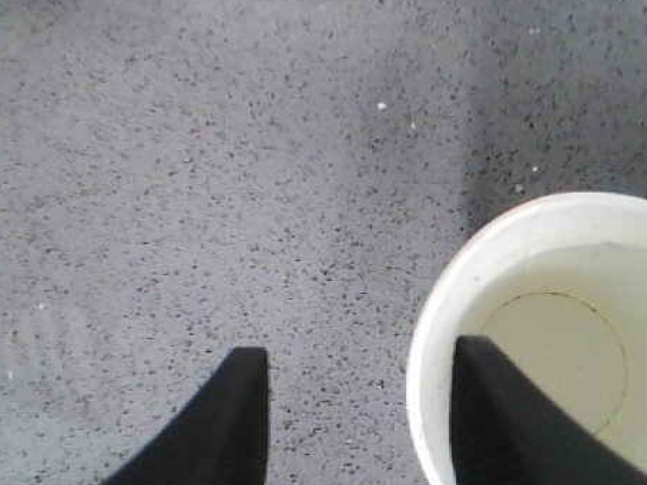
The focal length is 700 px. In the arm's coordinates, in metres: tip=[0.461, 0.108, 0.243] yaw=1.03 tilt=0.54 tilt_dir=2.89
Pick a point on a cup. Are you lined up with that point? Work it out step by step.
Cup: at (643, 320)
Spot straight below the gripper: (420, 338)
Offset right in the image ≈ 0.075 m
Offset up in the image ≈ 0.009 m
Image right, in the arm's axes = (cos(yaw), sin(yaw)) = (cos(1.03), sin(1.03)) = (0.515, 0.857)
Image up, in the arm's axes = (-sin(yaw), cos(yaw)) = (-0.857, 0.515)
Move = offset right × image right + offset up × image up = 0.075 × (0.515, 0.857) + 0.009 × (-0.857, 0.515) = (0.031, 0.069) m
New position = tip + move = (0.461, 0.108) + (0.031, 0.069) = (0.492, 0.177) m
Distance to move = √(0.031² + 0.069²) = 0.076 m
Lined up (within 0.02 m)? 0.076 ≥ 0.02, so no
